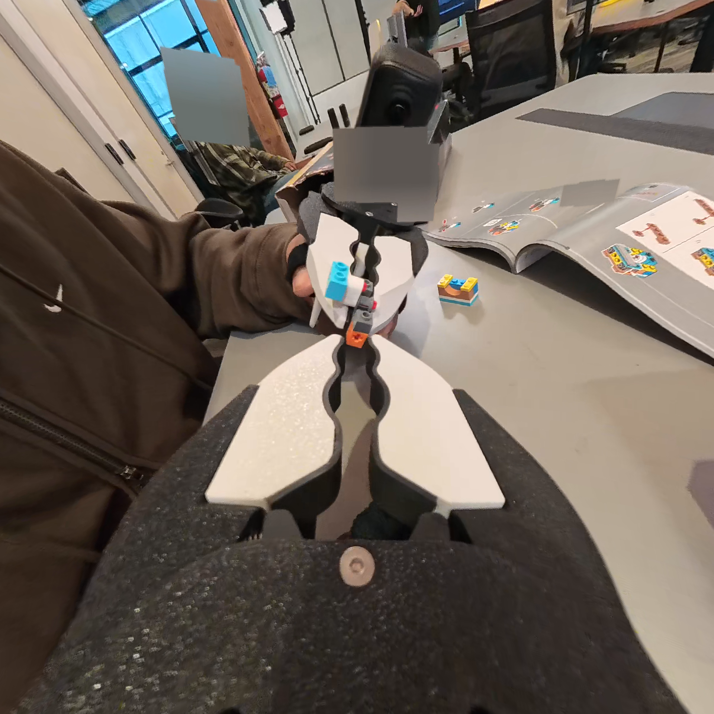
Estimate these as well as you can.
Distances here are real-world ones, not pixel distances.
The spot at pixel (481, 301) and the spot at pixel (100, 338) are thirty-four centimetres apart.
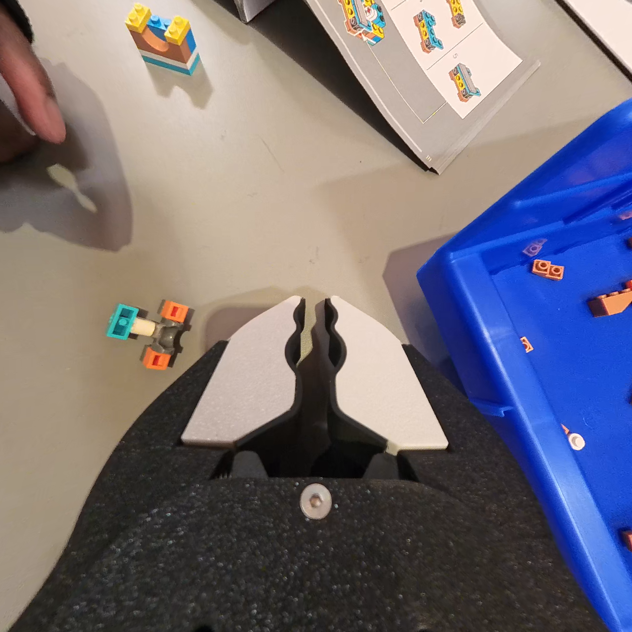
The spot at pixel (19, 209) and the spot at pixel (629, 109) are twenty-five centimetres apart.
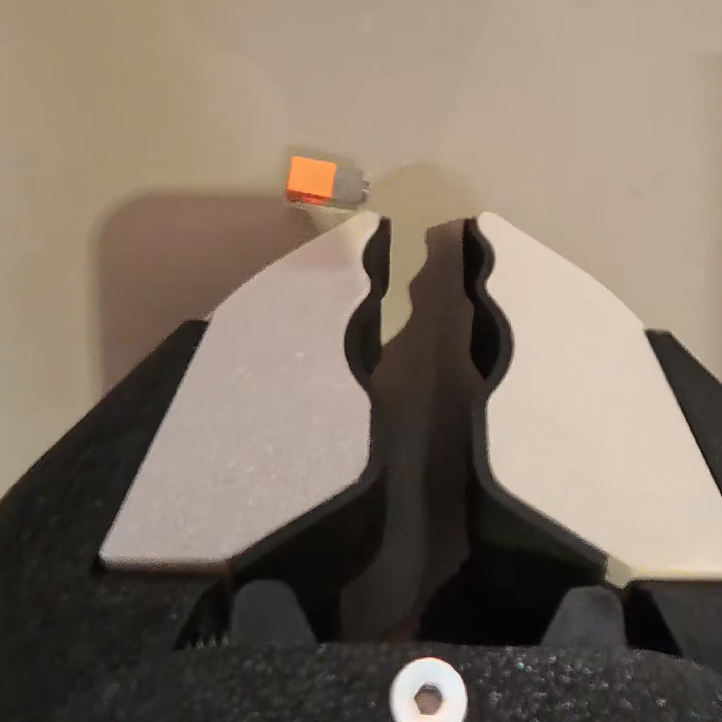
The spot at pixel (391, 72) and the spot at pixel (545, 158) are four centimetres apart.
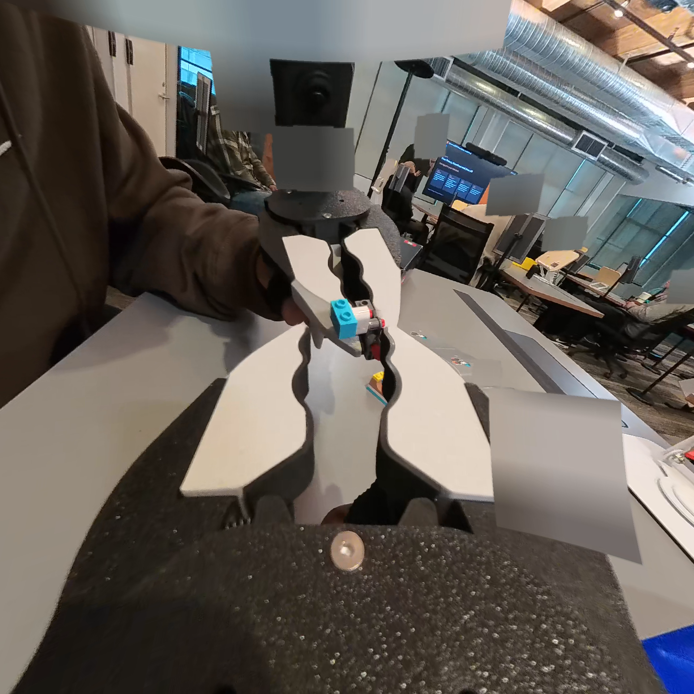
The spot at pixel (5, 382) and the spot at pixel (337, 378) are twenty-five centimetres apart.
